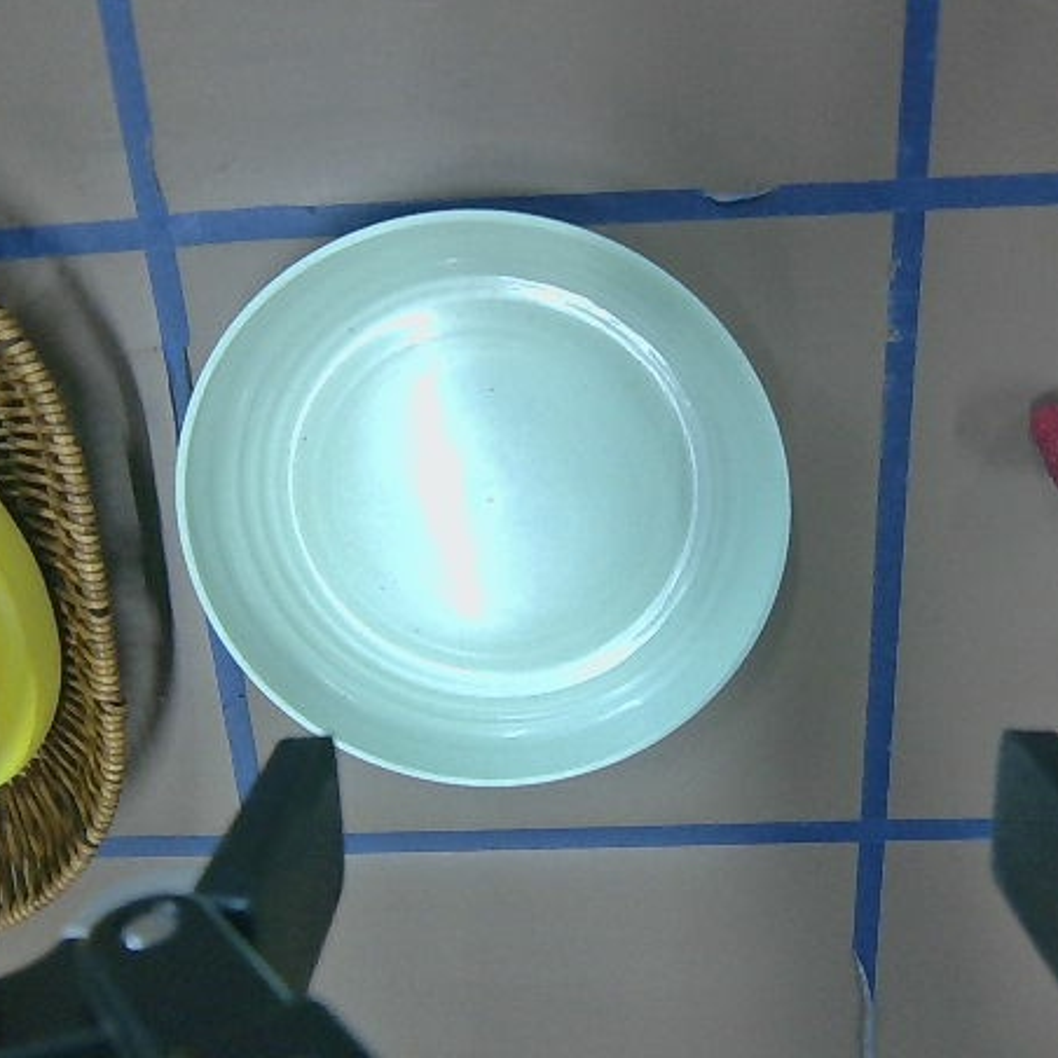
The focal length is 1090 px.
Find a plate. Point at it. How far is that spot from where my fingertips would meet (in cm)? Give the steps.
Where the fingertips would meet: at (665, 758), depth ≈ 15.9 cm
Plate: at (483, 466), depth ≈ 36.4 cm
Forward = object depth - fingertip depth = 36.4 - 15.9 = 20.5 cm
Right of the fingertips ≈ -4.6 cm
Down from the fingertips ≈ -4.7 cm
Distance = √(forward² + right² + down²) = √(20.5² + (-4.6)² + (-4.7)²) = 21.5 cm
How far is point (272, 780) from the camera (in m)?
0.13
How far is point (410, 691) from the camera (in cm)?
38.8
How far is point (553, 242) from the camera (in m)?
0.32
